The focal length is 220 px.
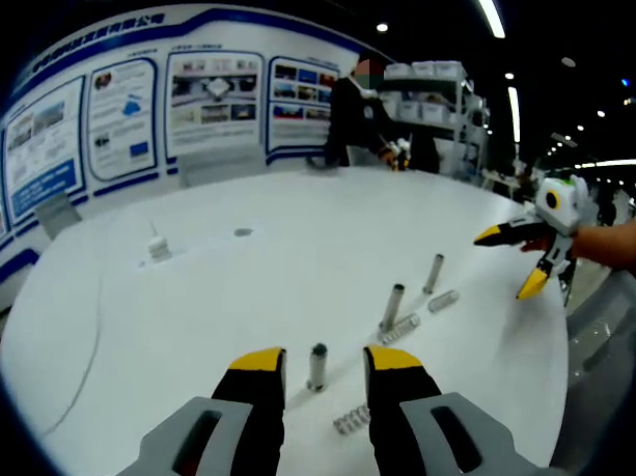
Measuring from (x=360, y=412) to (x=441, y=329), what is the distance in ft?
0.453

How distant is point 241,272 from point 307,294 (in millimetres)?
106

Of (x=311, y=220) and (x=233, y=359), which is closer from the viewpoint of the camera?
(x=233, y=359)

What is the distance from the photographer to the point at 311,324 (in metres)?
0.224

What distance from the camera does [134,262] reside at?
296 mm

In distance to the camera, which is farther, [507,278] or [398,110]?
[398,110]

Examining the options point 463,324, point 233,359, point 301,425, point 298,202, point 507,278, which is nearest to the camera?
point 301,425

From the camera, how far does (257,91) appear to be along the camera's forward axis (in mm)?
1732

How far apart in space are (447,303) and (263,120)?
2191mm

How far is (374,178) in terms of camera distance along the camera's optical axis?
1016 mm

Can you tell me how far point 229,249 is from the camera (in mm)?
358

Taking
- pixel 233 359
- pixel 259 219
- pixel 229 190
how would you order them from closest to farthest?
1. pixel 233 359
2. pixel 259 219
3. pixel 229 190

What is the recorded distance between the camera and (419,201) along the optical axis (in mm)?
699

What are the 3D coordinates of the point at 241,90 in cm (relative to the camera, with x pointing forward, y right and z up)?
(163.1, -71.5, 138.1)

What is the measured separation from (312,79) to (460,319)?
2609 millimetres

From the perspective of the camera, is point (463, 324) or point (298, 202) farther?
point (298, 202)

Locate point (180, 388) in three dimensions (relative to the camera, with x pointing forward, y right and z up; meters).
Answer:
(0.133, -0.125, -0.133)

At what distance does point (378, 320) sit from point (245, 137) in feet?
6.890

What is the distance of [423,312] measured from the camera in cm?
23.8

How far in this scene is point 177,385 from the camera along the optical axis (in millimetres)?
135

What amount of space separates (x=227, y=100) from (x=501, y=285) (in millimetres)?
2202

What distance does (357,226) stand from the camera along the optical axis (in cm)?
46.6

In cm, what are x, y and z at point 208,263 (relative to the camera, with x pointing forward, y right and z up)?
(31.5, -17.3, -4.0)
